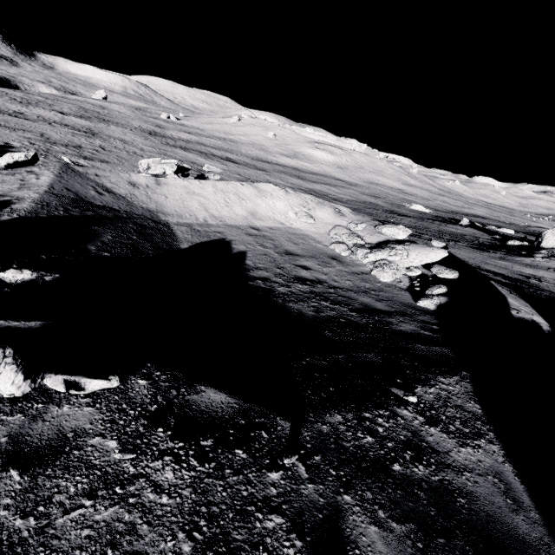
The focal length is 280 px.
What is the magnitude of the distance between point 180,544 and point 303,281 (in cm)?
665

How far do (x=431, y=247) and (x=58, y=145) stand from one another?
4797 cm

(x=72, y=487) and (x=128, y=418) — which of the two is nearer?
(x=72, y=487)

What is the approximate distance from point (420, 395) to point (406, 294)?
5.11m

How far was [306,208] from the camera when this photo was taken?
49.4 ft

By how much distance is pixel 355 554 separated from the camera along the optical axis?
209cm

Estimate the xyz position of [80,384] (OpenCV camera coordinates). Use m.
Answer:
(-1.98, 1.08, 2.79)

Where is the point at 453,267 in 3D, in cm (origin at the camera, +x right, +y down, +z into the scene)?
(686, -39, 1084)

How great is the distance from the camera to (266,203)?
14688 mm

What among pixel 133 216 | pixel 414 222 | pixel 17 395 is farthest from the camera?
pixel 414 222

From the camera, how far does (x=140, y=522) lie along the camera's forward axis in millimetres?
2084

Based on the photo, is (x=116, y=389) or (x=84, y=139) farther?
(x=84, y=139)

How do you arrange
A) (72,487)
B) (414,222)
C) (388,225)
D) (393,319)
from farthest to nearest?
(414,222) > (388,225) > (393,319) > (72,487)

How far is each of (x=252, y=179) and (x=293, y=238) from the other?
134 ft

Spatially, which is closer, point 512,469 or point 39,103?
point 512,469

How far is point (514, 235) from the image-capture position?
158 ft

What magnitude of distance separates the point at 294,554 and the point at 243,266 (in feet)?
22.6

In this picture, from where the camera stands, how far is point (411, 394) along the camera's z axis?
389 centimetres

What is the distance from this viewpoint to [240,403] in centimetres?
319

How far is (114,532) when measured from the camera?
2012 millimetres

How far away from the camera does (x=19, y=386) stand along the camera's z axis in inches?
99.3

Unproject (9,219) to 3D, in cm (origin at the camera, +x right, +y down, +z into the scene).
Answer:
(-626, -135, 650)

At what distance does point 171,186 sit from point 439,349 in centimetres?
1279
